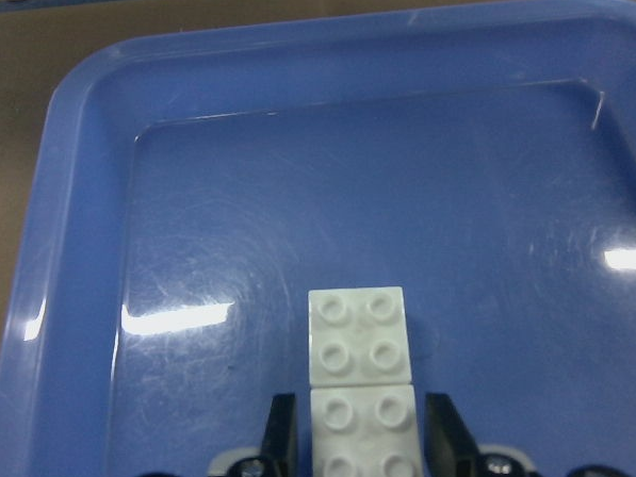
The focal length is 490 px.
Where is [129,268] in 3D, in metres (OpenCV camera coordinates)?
(-0.075, 0.012, 0.197)

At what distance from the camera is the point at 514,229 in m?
0.20

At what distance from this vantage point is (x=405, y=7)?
265 mm

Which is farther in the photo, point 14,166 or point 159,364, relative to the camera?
point 14,166

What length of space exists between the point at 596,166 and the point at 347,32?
12.0 centimetres

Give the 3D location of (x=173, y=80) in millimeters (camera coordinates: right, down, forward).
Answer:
(-64, -70, 218)

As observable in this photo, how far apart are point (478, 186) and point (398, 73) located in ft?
0.21

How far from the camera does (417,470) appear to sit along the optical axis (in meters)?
0.14

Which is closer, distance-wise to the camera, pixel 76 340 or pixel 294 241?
pixel 76 340

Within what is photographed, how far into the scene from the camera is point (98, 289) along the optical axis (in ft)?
0.61

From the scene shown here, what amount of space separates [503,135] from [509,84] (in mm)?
31

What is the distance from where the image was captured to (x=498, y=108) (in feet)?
0.74

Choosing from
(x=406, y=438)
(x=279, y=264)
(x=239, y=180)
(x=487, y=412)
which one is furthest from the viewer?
(x=239, y=180)

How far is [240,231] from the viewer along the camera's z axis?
7.95 inches

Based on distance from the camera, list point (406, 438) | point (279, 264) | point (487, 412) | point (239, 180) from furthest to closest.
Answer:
point (239, 180)
point (279, 264)
point (487, 412)
point (406, 438)

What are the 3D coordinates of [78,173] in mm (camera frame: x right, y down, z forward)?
(-93, -25, 192)

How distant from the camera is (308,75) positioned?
22.1cm

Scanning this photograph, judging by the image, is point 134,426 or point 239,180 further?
point 239,180

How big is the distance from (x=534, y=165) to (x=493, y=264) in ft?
0.17

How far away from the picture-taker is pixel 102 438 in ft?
0.55

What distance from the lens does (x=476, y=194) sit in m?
0.20

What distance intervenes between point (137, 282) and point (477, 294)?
130mm

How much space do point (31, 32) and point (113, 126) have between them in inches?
4.12
